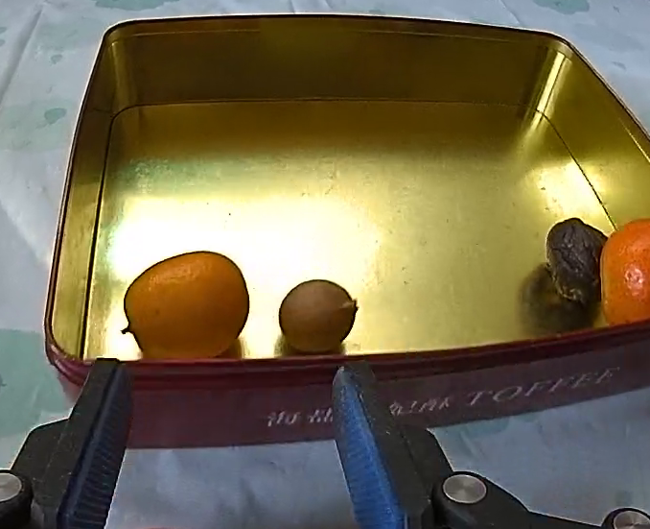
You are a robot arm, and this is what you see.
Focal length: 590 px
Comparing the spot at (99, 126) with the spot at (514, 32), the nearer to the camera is the spot at (99, 126).
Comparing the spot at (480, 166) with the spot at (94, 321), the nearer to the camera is the spot at (94, 321).
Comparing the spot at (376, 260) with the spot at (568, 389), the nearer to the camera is the spot at (568, 389).
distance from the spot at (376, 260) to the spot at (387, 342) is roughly 1.5 inches
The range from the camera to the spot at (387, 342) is 8.3 inches.
